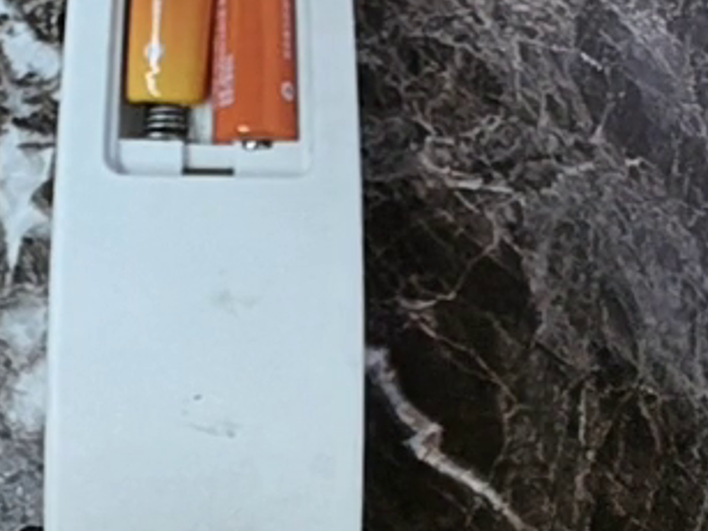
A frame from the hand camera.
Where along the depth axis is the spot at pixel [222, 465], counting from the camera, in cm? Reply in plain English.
The z-distance from the camera to the spot at pixel [222, 465] is 8 centimetres.
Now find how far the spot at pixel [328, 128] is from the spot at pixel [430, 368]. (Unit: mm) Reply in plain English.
The distance separating the spot at pixel [430, 368] and the spot at pixel [328, 128] is roughly 38 millimetres.
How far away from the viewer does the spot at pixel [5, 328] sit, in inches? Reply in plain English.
The spot at pixel [5, 328] sits 4 inches from the camera.
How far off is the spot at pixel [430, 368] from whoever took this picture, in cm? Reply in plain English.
The spot at pixel [430, 368] lies at roughly 11 centimetres from the camera.
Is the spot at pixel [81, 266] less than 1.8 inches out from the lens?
no
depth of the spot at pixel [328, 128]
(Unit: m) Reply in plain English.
Measured from the camera, the spot at pixel [328, 128] is 0.09 metres away.
